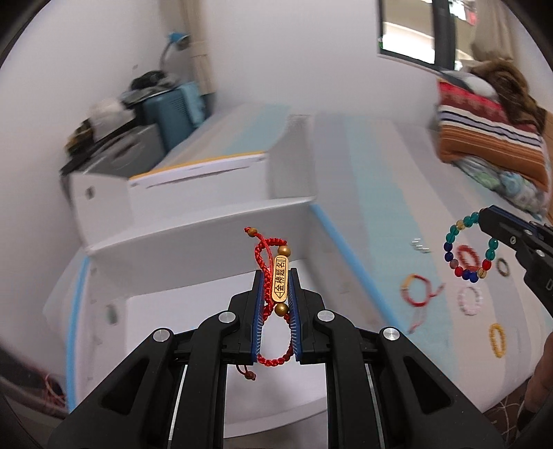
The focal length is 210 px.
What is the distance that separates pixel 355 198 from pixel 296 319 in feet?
1.544

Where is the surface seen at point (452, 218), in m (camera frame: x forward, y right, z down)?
(0.429, 0.483, -0.022)

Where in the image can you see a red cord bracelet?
(273, 294)

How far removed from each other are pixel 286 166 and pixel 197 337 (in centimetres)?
34.4

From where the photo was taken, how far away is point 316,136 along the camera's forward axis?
0.820m

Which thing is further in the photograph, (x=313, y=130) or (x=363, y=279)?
(x=313, y=130)

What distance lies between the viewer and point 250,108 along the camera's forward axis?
3.423 feet

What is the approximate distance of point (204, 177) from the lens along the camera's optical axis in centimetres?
45.3

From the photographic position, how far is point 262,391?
20.0cm

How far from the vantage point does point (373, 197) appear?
50.0cm

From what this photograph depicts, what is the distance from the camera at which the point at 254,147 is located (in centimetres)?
73.8

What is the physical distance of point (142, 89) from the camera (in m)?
0.690

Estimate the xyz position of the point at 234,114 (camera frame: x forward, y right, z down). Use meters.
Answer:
(0.988, -0.212, -0.586)

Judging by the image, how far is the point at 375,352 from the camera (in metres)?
0.061

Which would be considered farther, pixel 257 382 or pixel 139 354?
pixel 257 382

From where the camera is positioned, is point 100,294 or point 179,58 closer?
point 100,294

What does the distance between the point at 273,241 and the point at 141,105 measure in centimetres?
99.0

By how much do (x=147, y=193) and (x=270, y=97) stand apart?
968 millimetres

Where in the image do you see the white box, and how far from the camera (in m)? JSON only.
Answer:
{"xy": [194, 238], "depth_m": 0.260}
